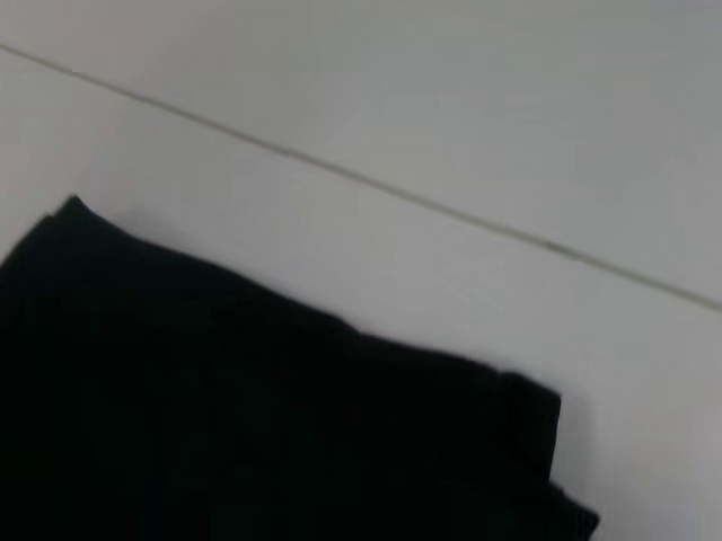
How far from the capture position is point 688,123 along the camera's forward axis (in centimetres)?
37.9

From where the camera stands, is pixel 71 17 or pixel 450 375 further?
pixel 71 17

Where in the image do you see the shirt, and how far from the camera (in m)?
[226,417], 0.272 m

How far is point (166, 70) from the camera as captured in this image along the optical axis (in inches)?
15.53

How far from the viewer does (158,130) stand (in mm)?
371

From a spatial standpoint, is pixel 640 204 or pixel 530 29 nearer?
pixel 640 204

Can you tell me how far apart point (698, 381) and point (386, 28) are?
0.265 metres

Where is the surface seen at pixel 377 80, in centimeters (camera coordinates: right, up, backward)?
(0.5, 11.0, -39.4)

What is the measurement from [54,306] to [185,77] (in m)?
0.161

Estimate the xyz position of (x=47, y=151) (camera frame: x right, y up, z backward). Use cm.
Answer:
(-16.7, 6.3, -35.9)

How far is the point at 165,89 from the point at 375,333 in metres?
0.193

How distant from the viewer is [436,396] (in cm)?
26.9

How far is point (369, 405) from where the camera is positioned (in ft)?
0.880

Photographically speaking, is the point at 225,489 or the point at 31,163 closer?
the point at 225,489

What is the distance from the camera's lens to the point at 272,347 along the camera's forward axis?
0.933 feet

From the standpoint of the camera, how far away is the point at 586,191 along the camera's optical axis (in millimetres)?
352

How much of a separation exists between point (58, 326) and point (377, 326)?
137 mm

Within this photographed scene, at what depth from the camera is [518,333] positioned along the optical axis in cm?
30.7
